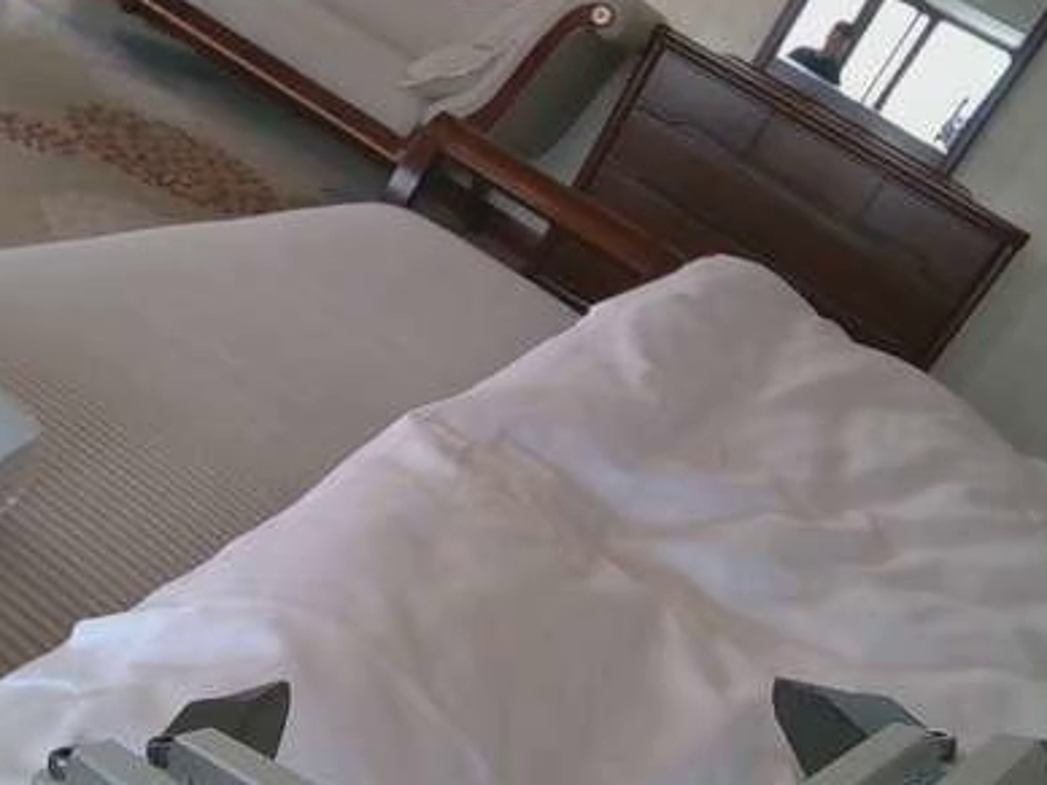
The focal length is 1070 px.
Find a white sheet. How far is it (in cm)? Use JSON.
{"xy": [546, 592], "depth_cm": 46.2}
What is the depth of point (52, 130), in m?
2.487
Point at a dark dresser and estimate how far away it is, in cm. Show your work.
Pixel: (716, 155)
Edge pixels: (618, 106), (975, 304)
Size in the image = √((975 − 618)² + (304 − 106)²) = 408 px
Actual size ≈ 112.7 cm
Depth = focal length × actual size ÷ size in the image = 1070 × 112.7 ÷ 408 = 295.6 cm
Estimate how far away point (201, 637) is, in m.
0.333
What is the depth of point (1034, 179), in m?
3.184
